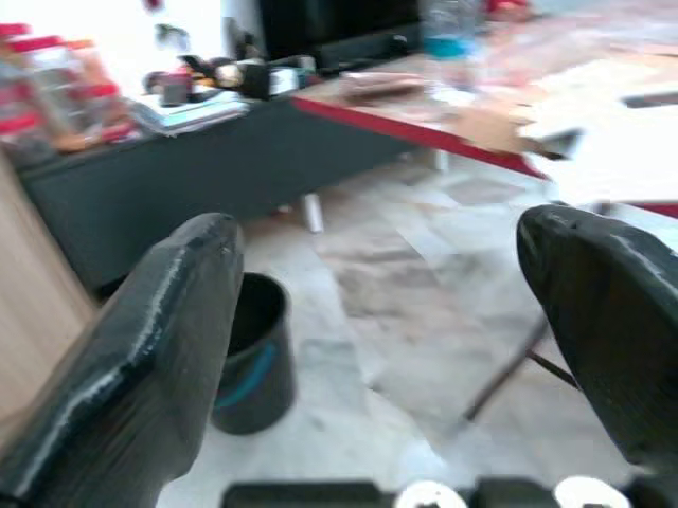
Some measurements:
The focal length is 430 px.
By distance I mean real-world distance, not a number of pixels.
Point 525,425 and point 568,160 sit about 82 centimetres from each other.
Point 494,422 has a depth from the camera of 91 centimetres.
Seen from the camera, point 361,98 lies at a depth of 52 centimetres.
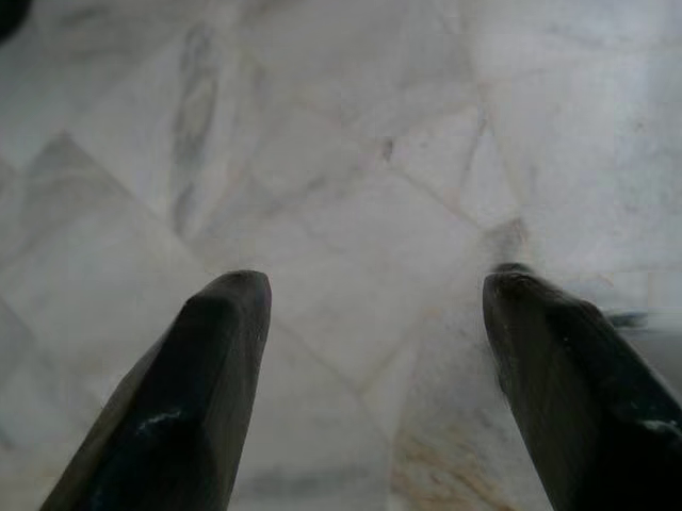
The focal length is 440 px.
Point 486,232 and point 634,124 sit about 26 centimetres from each other.
Point 193,275 has a depth from the camera of 77 centimetres.
Seen from the camera, point 216,341 lies at a depth of 6 centimetres.
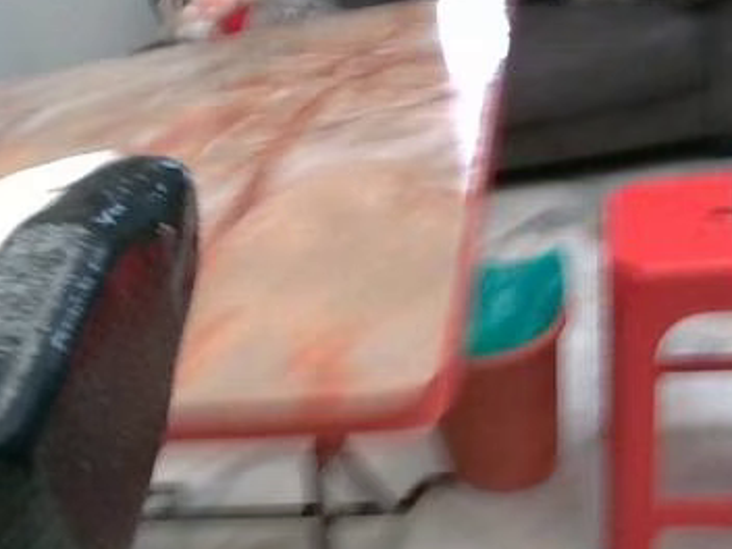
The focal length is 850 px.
Point 391,371 and point 150,252 sit about 22 centimetres from each other.
Point 391,371 has a depth from the camera of 30 centimetres.
Seen from the camera, point 142,462 lies at a depth of 8 centimetres.
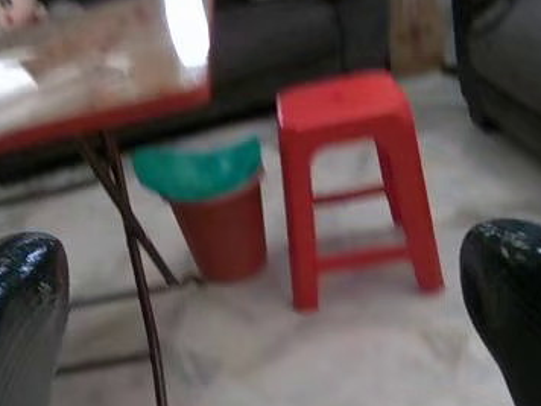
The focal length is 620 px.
Point 318,271 and point 398,139 sit about 33 centimetres from each other.
Point 380,133 has a depth from the camera of 123 centimetres.
Seen from the camera, point 318,271 lies at a depth of 136 centimetres.
